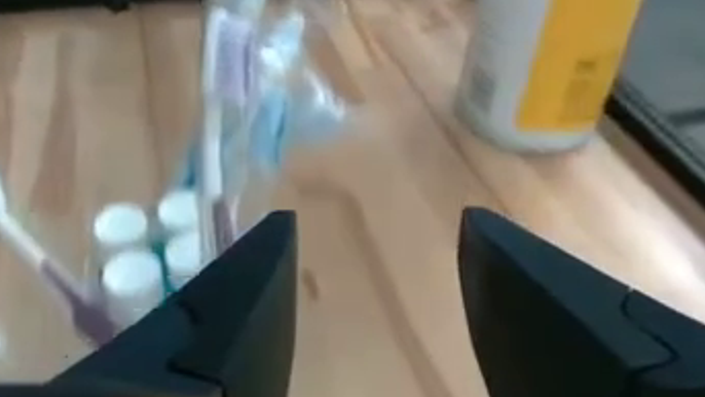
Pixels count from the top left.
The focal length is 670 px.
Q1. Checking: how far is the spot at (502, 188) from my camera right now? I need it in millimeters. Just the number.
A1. 466

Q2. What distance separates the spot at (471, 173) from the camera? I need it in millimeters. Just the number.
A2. 474

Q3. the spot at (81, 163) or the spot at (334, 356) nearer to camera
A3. spot at (334, 356)

